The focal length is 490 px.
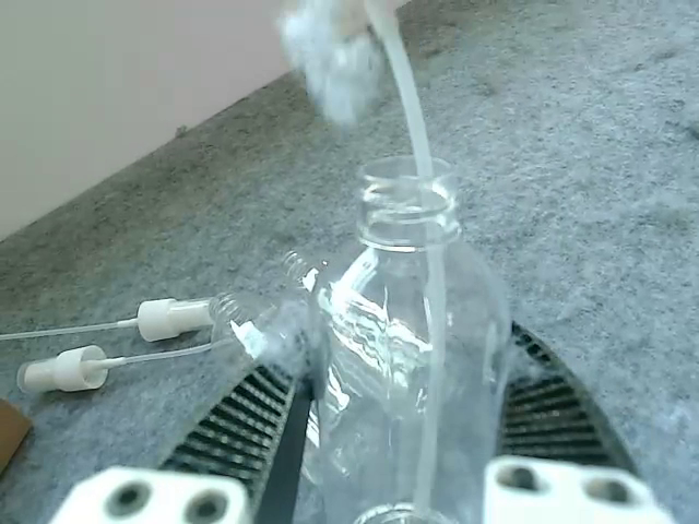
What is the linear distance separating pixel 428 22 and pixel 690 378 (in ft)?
1.48

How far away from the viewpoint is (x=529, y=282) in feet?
0.82

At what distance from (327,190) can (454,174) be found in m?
0.09

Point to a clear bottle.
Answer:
(400, 317)

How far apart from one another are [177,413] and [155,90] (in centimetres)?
31.6

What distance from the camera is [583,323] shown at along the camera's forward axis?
0.23m

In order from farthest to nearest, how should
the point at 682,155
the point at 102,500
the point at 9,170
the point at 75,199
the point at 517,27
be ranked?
1. the point at 517,27
2. the point at 75,199
3. the point at 9,170
4. the point at 682,155
5. the point at 102,500

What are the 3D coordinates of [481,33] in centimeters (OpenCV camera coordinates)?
(12.9, -22.1, 48.1)

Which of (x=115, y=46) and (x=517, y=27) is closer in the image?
(x=115, y=46)

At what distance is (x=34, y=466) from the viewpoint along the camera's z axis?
242 mm

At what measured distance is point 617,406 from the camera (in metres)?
0.20

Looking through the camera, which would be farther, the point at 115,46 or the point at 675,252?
the point at 115,46

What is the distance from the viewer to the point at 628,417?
0.19m

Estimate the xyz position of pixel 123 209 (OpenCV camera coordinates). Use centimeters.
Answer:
(-18.0, -4.2, 39.7)

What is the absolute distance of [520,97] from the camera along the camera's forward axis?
1.246 ft

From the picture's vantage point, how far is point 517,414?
97mm

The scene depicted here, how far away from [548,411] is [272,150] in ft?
1.16

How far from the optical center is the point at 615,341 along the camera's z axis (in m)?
0.22
